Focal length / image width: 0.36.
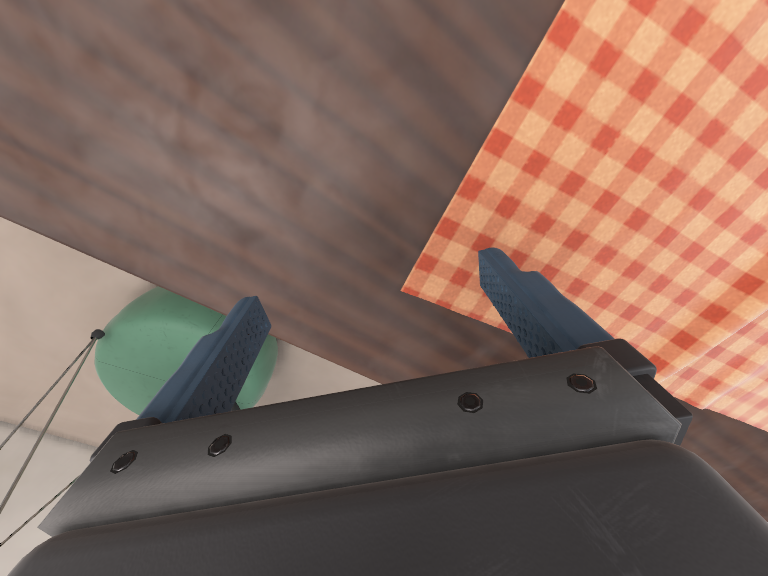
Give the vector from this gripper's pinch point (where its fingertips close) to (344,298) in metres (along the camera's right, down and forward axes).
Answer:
(-0.022, 0.007, 0.068)

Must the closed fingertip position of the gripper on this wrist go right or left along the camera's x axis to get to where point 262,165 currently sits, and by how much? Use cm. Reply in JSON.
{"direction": "left", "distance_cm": 6.3}

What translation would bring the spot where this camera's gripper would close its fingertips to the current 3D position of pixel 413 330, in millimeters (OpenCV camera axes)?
(31, 33, 85)

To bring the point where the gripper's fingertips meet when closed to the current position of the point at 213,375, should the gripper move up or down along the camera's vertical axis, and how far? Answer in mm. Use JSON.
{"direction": "down", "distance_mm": 30}

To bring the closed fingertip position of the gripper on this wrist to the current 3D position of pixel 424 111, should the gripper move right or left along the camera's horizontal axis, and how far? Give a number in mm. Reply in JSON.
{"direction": "right", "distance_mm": 30}

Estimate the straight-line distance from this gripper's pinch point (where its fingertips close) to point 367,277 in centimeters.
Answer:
6.1

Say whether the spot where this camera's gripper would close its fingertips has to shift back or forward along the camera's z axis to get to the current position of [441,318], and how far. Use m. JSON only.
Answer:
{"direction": "forward", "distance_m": 0.080}

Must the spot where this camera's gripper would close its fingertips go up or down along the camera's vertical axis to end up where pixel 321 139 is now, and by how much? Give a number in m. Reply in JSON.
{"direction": "up", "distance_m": 0.085}

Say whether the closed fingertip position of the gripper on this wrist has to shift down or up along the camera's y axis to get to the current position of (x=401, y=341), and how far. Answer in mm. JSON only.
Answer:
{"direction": "down", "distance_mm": 42}

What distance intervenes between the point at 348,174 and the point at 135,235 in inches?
5.61

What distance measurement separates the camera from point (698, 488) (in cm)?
3.8

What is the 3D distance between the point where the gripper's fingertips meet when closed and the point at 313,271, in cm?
7.1

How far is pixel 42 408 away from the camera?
1.298m

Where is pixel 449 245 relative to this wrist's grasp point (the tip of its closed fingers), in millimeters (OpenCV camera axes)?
(51, -30, 49)

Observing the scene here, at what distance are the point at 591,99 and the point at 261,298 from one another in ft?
0.776

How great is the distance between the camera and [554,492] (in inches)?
1.62

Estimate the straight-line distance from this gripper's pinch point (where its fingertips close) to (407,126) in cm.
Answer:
9.4

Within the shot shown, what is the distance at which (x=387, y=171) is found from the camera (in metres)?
0.178

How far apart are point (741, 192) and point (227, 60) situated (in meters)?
0.313

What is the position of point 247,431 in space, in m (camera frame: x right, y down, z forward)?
(-0.028, 0.030, 0.062)
